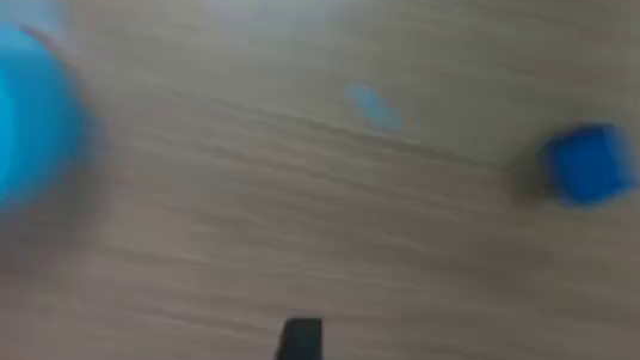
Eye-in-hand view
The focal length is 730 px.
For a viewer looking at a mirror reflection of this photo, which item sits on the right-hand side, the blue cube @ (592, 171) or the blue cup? the blue cup
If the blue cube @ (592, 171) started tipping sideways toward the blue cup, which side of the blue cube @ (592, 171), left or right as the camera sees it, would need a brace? left
